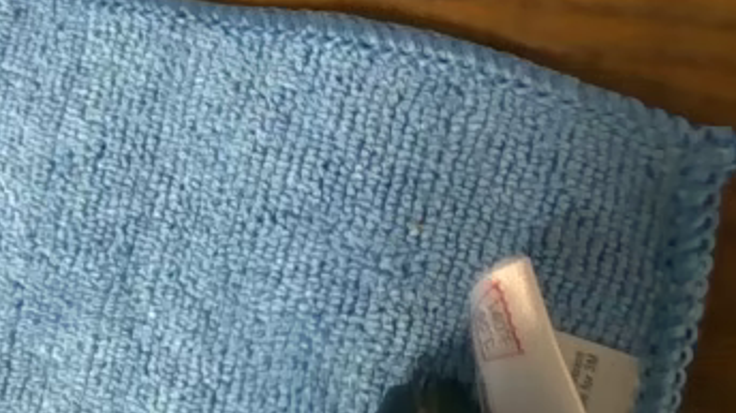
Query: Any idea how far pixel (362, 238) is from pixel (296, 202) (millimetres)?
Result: 11 millimetres
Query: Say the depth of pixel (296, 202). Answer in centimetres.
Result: 10.1 centimetres
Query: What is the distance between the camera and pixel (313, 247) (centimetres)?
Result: 10.1 centimetres
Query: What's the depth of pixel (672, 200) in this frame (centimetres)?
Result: 8.7 centimetres
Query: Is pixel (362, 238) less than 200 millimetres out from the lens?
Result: yes
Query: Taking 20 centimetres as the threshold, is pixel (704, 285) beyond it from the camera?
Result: no
